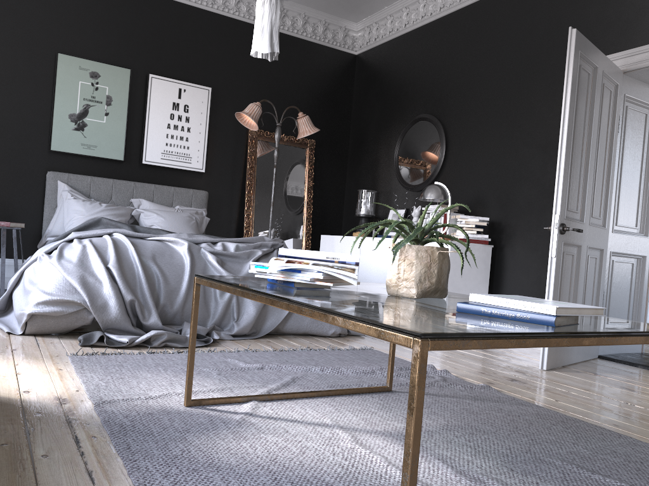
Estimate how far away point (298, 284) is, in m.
2.167
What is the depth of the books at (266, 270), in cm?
216.2
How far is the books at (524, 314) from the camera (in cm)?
162.2
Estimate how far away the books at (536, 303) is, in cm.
165.2
